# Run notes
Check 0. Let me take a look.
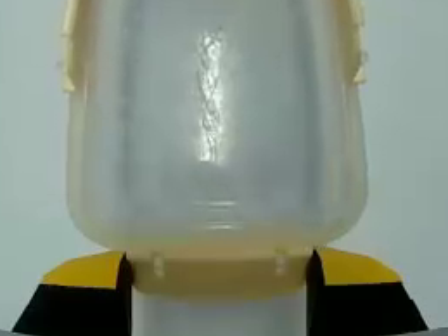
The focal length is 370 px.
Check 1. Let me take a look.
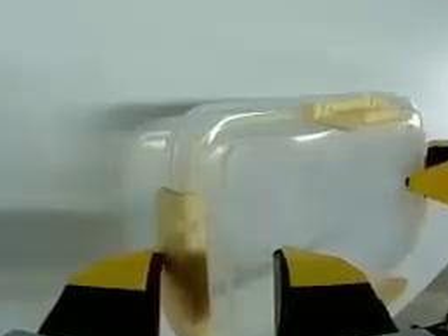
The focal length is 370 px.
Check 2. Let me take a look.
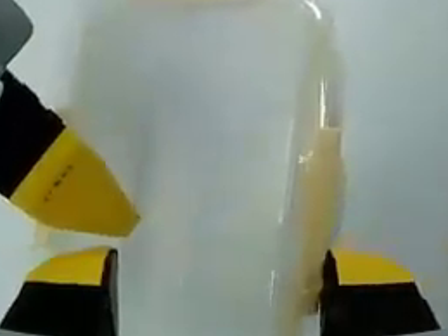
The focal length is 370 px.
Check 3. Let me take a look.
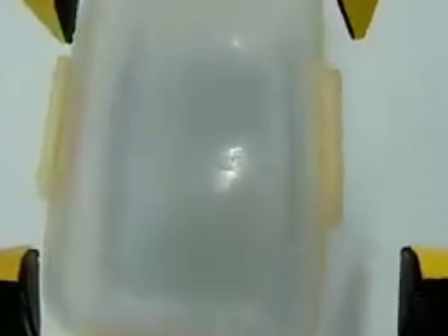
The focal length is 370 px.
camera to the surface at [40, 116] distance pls 219mm
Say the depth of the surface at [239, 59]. 215mm
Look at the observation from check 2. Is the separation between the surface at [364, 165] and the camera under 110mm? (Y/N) N
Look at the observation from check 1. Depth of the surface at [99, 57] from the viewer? 167mm
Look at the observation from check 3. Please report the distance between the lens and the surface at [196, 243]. 205mm
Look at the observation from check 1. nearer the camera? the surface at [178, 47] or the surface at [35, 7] The surface at [35, 7]
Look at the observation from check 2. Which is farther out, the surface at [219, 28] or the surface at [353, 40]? The surface at [219, 28]
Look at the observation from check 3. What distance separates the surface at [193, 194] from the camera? 208mm
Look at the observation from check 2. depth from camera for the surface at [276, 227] 195mm
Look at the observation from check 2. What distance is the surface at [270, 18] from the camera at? 203mm
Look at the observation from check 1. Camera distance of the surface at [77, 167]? 168mm
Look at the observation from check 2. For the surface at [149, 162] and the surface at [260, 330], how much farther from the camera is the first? 30mm
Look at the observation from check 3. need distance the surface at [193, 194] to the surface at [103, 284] 79mm
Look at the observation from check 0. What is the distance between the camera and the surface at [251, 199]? 160mm
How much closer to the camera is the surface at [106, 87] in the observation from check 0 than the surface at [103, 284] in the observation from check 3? 42mm
